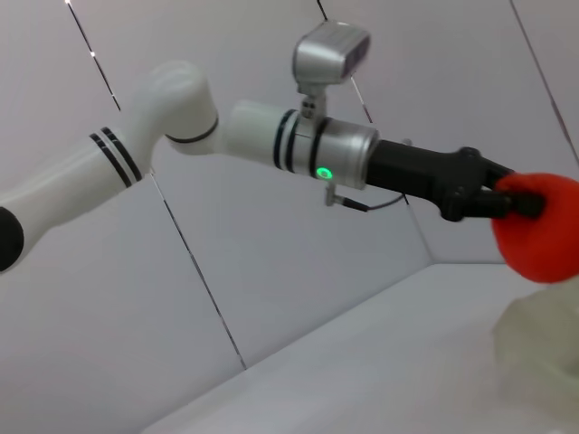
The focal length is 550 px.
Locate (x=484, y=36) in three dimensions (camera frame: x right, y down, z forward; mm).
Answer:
(234, -226, 687)

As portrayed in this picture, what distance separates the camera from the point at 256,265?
951 mm

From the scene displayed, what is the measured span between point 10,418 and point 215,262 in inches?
15.21

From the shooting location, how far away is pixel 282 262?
0.964m

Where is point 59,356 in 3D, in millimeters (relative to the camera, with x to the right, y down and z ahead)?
(-368, 216, 861)

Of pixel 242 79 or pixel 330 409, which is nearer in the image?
pixel 330 409

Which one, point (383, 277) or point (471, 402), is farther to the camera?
point (383, 277)

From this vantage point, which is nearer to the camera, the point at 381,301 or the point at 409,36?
the point at 409,36

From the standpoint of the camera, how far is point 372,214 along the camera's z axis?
1.011 m

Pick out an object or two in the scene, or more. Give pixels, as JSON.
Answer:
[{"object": "orange", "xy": [543, 230]}]

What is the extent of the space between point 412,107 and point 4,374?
755 mm

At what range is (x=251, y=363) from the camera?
37.30 inches

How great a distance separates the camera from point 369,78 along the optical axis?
0.951 m

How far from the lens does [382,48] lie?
0.881 metres

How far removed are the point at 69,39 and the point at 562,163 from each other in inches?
29.09

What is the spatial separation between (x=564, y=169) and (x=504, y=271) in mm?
215

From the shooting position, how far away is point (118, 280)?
889mm

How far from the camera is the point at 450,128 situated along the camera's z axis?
0.822 m
